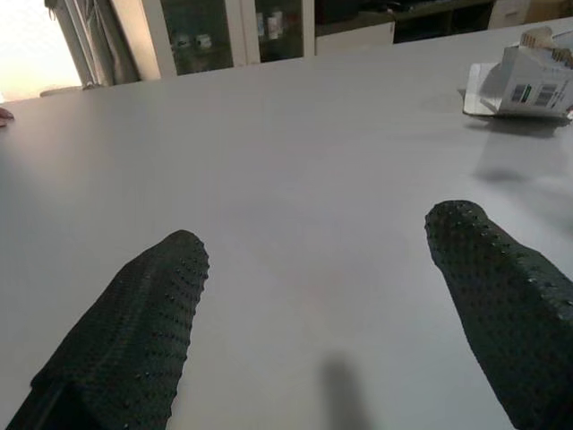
(1) The white carton at pixel [527, 81] vs the surface at [504, 354], which is nearer the lens?
A) the white carton at pixel [527, 81]
B) the surface at [504, 354]
Solution: B) the surface at [504, 354]
(2) Can you measure the surface at [171, 344] to the white carton at pixel [527, 81]?
A) 20.7 cm
B) 39.7 cm
C) 76.0 cm
Solution: B) 39.7 cm
(3) From where this photo was taken, how far away is the surface at [509, 279]?
A) 6.8 cm
B) 4.7 cm
Solution: A) 6.8 cm
(4) Estimate the camera's range to the surface at [171, 344].
A) 7.3 cm
B) 1.8 cm
C) 4.6 cm
D) 2.9 cm
Solution: A) 7.3 cm
(5) How far away does the surface at [181, 353] sit from the point where this was shot?
A) 4.8 cm
B) 2.9 cm
C) 7.8 cm
Solution: C) 7.8 cm
(6) Which lies at a shorter distance from the camera: the surface at [266, 231] or the surface at [438, 227]?
A) the surface at [266, 231]
B) the surface at [438, 227]
Solution: B) the surface at [438, 227]
(7) Not the pixel distance, the real one: how far is the surface at [181, 353] from the surface at [377, 139]?
A) 14.7 cm
B) 31.9 cm
C) 6.7 cm
Solution: B) 31.9 cm
(8) How far is the surface at [377, 139] from where the picture was taken?
A) 35.9 cm
B) 65.4 cm
Solution: A) 35.9 cm
